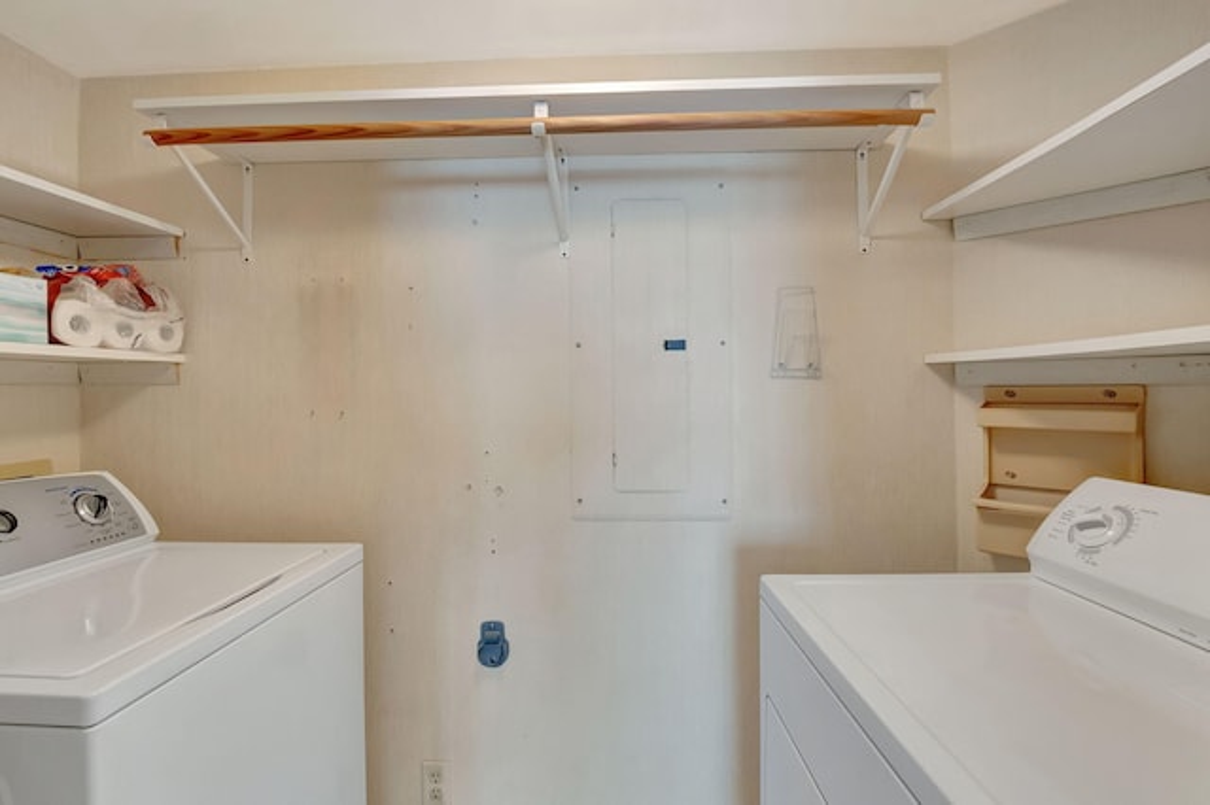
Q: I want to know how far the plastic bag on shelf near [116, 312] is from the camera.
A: Around 43.6 in.
